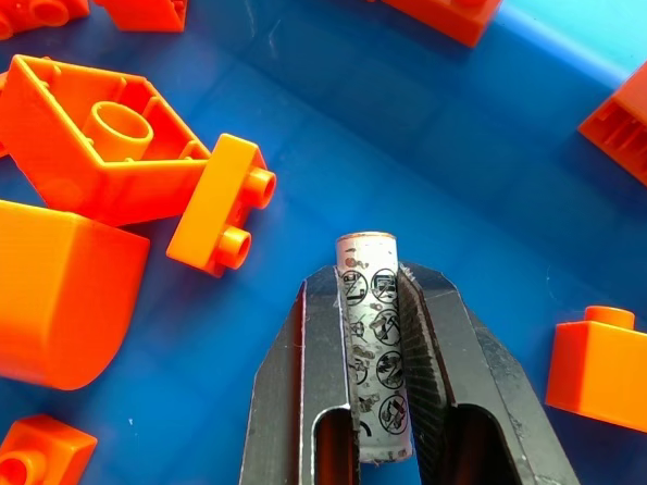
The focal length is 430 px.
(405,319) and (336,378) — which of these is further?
(405,319)

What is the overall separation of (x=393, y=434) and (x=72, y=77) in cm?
10.5

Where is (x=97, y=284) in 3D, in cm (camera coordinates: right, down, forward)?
(-5.1, 0.9, 9.6)

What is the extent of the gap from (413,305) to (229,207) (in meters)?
0.049

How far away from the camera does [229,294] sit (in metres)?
0.114

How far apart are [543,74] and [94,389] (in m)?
0.153

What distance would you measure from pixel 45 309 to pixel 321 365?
5.8 centimetres

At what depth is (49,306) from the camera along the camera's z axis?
84mm

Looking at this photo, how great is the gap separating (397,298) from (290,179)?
0.157ft

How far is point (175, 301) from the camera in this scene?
0.113 meters

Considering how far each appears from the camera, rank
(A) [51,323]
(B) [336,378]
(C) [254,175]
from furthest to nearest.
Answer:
(C) [254,175] > (A) [51,323] > (B) [336,378]

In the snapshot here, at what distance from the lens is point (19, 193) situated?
0.118m

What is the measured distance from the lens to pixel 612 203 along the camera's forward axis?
4.71 inches

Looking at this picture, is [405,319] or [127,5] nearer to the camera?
[405,319]

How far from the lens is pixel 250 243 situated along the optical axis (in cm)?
10.7

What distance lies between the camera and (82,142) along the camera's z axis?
8.7cm

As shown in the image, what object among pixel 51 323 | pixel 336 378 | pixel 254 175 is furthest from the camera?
pixel 254 175

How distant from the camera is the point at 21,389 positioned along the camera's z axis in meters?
0.108

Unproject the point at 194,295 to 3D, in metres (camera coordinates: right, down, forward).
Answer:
(-0.034, 0.014, 0.114)

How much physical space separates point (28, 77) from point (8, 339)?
0.176ft

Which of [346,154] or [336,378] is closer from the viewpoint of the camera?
[336,378]

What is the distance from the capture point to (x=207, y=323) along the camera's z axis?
0.112 metres

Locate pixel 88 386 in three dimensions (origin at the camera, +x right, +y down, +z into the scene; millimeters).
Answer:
(-60, 37, 109)
